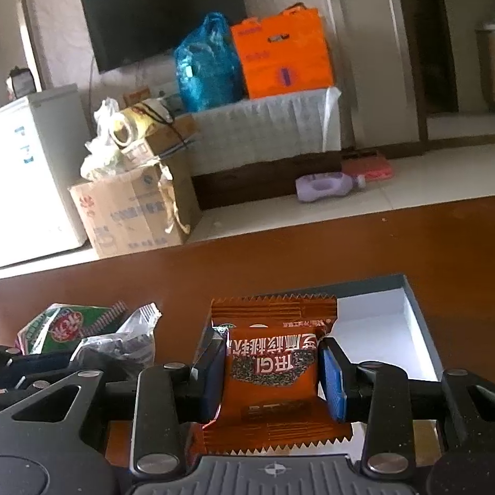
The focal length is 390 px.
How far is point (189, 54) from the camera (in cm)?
173.7
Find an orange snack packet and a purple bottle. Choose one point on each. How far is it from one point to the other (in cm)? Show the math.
Orange snack packet: at (270, 407), depth ≈ 12.8 cm
Purple bottle: at (311, 187), depth ≈ 180.5 cm
Offset across the image ≈ 39.2 cm
Depth offset = 180.5 - 12.8 = 167.7 cm
Total distance = √(offset across the image² + depth offset²) = √(39.2² + 167.7²) = 172.2 cm
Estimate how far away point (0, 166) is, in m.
1.698
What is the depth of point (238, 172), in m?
1.955
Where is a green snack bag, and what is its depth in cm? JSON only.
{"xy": [61, 326], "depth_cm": 31.5}
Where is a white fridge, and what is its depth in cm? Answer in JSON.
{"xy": [11, 165], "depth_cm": 169.7}
